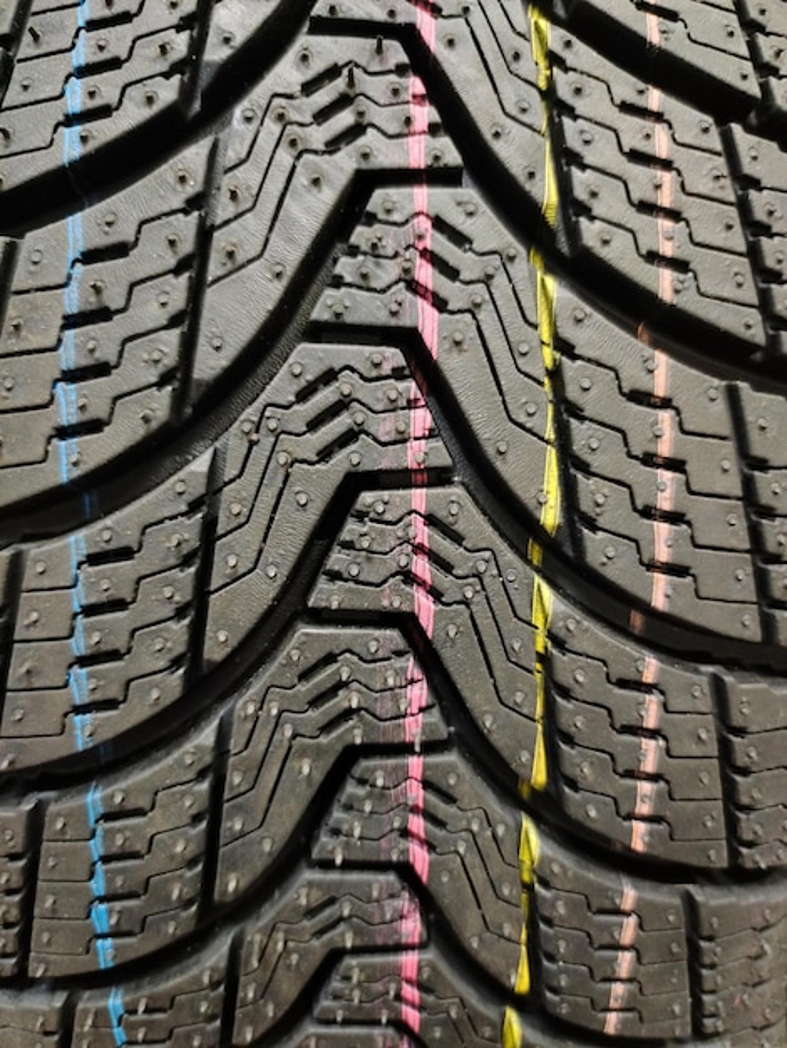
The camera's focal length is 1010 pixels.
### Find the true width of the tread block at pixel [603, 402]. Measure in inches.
roughly 1.5 in

